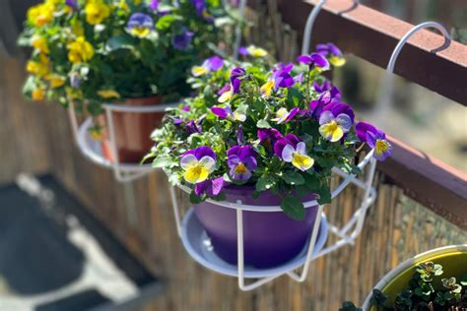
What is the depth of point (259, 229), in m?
1.274
